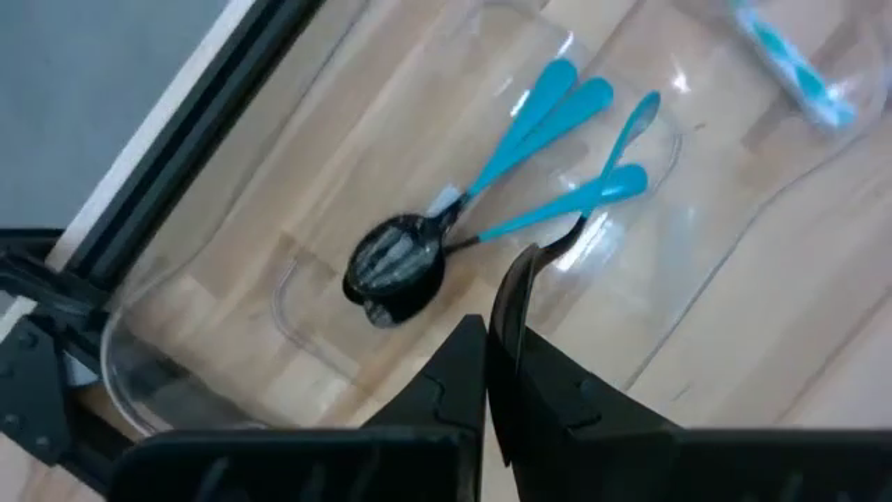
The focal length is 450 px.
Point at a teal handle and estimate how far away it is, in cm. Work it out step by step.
Position in the image: (623, 186)
Edge pixels: (488, 241), (646, 173)
Span in pixels = sqrt((646 - 488)^2 + (241 - 173)^2) = 172 px
True span ≈ 9.3 cm
Depth = focal length * true span / span in pixels = 450 * 9.3 / 172 = 24.3 cm
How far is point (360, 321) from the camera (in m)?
0.26
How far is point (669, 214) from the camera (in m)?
0.25
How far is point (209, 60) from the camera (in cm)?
23.3
